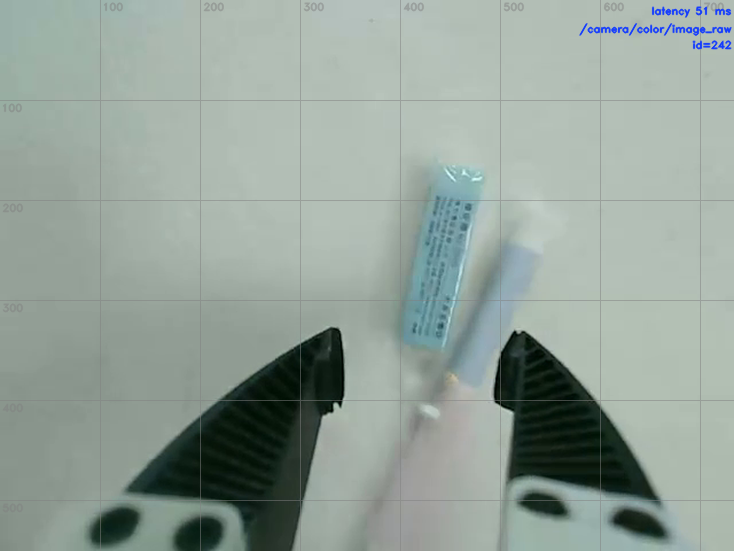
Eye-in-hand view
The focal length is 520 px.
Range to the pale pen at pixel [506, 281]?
18.6 cm

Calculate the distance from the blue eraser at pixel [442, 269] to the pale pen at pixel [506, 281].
2.4 cm

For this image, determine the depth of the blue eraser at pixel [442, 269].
18.1 cm

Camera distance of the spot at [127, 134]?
17.9 cm

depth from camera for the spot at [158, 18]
17.7 cm

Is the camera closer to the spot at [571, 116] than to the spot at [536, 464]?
no

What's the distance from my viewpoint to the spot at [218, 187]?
18.3 cm

